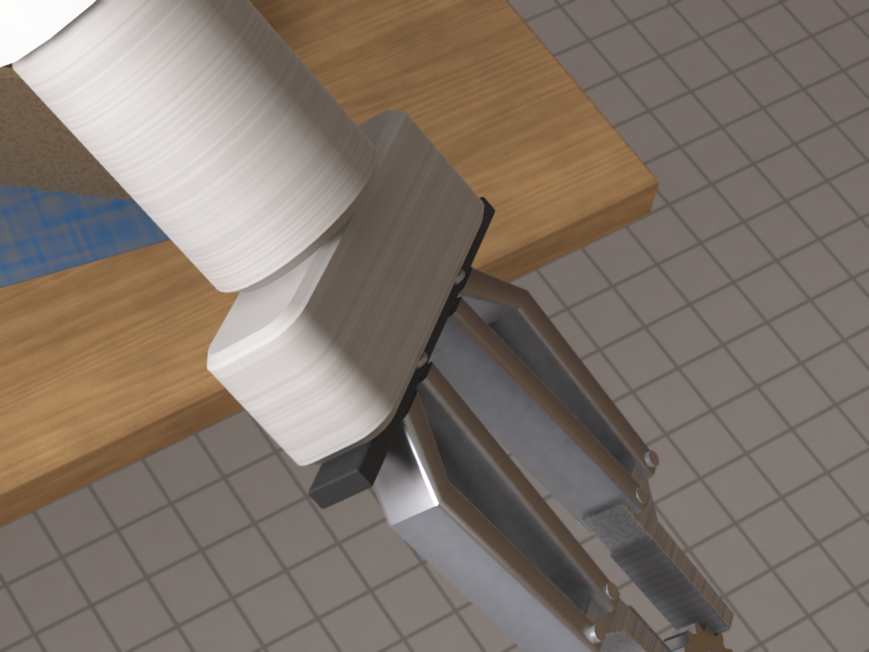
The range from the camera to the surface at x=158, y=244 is 39 inches.
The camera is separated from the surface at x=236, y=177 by 20 inches.
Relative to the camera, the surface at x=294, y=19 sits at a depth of 42 inches.
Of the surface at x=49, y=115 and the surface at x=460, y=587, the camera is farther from the surface at x=49, y=115.
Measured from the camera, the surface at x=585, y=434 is 23 inches away.
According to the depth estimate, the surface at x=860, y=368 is 82 inches from the camera.
